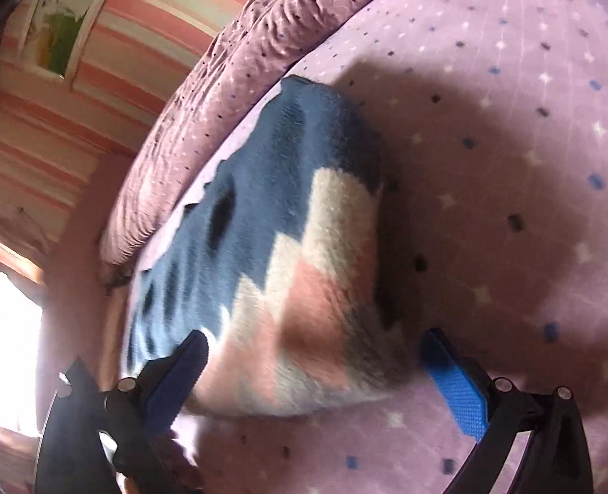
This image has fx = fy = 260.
[request] Which is closer: the point at (x=179, y=425), the point at (x=230, y=427)? Use a full sentence.
[reply] Between the point at (x=230, y=427) and the point at (x=179, y=425), the nearer to the camera turns out to be the point at (x=230, y=427).
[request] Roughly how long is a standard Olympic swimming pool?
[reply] 50 metres
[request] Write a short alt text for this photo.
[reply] A robot gripper reaches toward a folded navy, cream and pink fabric item lying on a pinkish patterned sheet.
[request] I want to know how far the sweater at (x=287, y=252) is from the camera. Use a full sentence.
[reply] In camera coordinates, the sweater at (x=287, y=252) has a depth of 126 millimetres.
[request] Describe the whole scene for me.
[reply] A soft folded piece of fabric with a zigzag pattern lies on a pinkish sheet dotted with small squares and stars. Two gripper fingers with blue pads come in from the bottom of the view. Behind it are a padded pink dotted shape and a striped wall, with a bright area at the left edge.
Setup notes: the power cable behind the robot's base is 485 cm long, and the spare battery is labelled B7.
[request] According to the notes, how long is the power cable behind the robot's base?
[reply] The power cable is 485 cm long.
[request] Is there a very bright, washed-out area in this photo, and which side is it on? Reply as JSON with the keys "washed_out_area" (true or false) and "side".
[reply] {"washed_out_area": true, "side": "left"}
